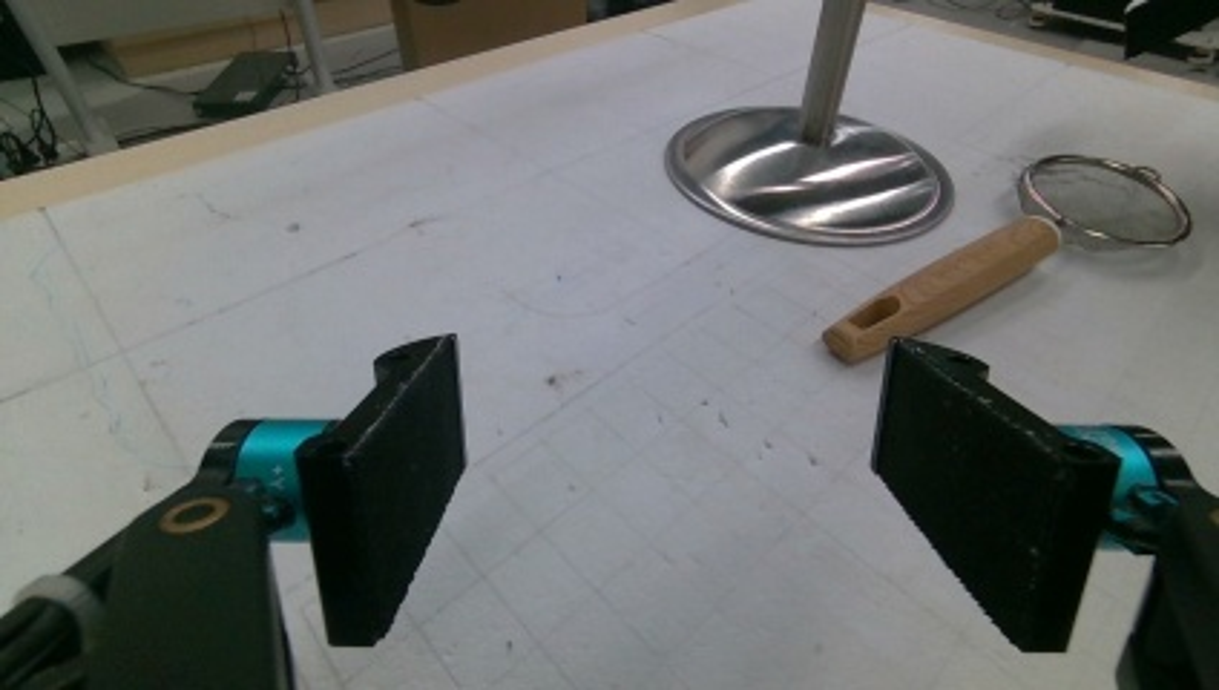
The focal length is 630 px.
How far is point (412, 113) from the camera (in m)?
0.378
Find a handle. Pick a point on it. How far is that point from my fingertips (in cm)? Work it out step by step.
Where the fingertips would meet: at (663, 386), depth: about 11.4 cm
Handle: at (953, 280), depth: about 23.8 cm
Ahead = object depth - fingertip depth = 23.8 - 11.4 = 12.4 cm
Right of the fingertips: about 12.2 cm
Down from the fingertips: about -3.2 cm
Total distance = sqrt(ahead^2 + right^2 + down^2) = sqrt(12.4^2 + 12.2^2 + (-3.2)^2) = 17.7 cm
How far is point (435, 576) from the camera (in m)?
0.165
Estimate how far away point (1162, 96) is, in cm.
42.9
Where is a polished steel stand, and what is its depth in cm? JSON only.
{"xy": [800, 173], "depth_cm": 31.6}
